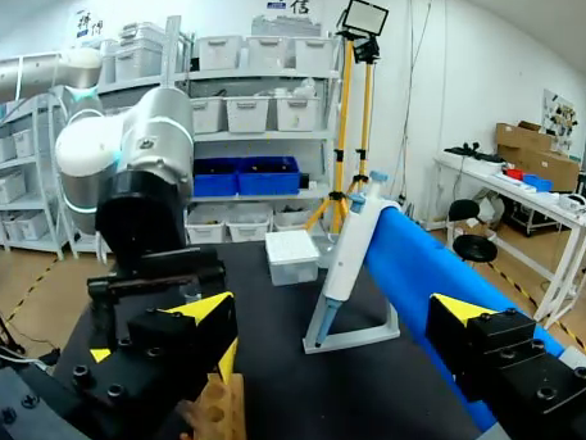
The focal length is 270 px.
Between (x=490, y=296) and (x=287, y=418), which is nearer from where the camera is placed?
(x=490, y=296)

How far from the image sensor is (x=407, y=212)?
2683 millimetres

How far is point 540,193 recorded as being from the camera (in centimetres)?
125.5

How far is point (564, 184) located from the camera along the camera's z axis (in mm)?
1846

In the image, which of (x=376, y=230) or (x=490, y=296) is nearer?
(x=490, y=296)

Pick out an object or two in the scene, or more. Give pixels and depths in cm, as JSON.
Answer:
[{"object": "pipette", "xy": [348, 255], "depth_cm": 27.0}]

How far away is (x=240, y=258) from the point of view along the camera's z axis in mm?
679

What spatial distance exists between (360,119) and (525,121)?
2.460 metres

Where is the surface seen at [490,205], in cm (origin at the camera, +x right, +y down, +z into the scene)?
(198.0, -11.6, 220.5)

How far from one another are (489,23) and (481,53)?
47.7 centimetres

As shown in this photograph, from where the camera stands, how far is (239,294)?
547 millimetres

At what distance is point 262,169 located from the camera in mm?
2068

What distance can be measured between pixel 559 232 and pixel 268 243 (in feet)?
11.941

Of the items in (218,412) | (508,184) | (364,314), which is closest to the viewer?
(218,412)

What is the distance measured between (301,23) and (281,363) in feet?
7.843

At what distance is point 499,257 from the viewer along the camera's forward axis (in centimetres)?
192.5

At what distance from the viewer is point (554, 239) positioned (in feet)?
6.657

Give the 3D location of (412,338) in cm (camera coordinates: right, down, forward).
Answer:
(20.0, 21.1, 40.9)
